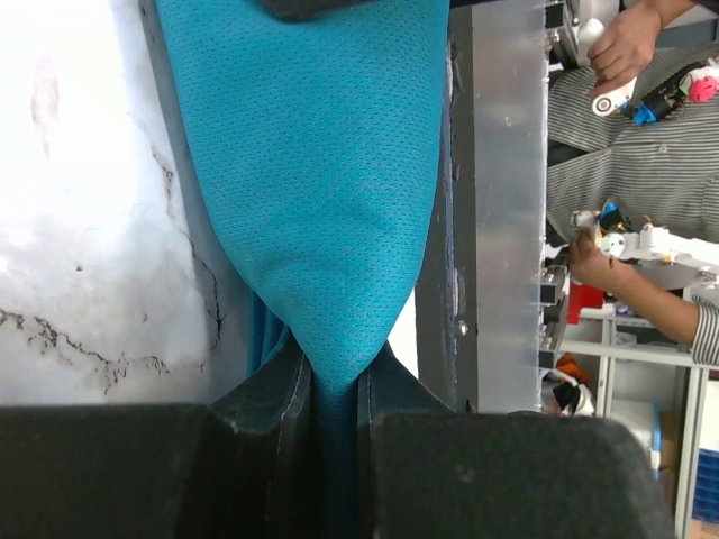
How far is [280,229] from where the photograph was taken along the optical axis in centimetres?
10.0

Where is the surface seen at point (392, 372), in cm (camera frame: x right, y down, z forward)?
(0.7, 2.2, 9.8)

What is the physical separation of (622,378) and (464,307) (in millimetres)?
1989

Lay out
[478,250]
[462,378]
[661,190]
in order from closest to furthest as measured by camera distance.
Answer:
[462,378], [478,250], [661,190]

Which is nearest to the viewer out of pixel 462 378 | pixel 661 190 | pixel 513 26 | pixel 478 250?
pixel 462 378

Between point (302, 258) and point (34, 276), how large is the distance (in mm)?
54

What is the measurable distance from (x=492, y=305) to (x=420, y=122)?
358 millimetres

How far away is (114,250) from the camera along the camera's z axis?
0.330ft

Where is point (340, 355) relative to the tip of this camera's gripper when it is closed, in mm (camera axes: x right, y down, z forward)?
(2, -1, -53)

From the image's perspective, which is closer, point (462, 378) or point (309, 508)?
point (309, 508)

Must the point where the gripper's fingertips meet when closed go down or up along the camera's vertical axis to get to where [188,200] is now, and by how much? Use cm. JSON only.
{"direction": "up", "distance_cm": 3.9}

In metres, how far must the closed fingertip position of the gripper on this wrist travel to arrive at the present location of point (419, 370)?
0.138

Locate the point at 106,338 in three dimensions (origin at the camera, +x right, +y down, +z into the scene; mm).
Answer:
(-59, 15, 100)

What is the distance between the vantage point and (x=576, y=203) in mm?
953

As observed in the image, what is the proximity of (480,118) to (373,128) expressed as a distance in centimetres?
29.9

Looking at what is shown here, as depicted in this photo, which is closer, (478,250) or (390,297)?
(390,297)

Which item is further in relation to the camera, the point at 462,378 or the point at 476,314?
the point at 476,314

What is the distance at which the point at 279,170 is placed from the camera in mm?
99

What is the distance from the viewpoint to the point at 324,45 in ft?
0.309

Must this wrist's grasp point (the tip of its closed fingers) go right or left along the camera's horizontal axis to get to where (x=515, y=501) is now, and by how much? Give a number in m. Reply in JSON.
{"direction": "right", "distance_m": 0.017}

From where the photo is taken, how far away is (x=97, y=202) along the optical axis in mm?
97

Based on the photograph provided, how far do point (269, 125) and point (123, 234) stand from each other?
0.043 meters

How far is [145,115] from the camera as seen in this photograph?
10.6 cm

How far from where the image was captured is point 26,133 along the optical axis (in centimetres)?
8.4

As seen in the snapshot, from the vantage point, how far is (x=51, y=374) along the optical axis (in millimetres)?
90

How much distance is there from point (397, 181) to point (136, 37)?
2.78 inches

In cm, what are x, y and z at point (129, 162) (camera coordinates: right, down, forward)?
(-5.5, -2.7, 10.3)
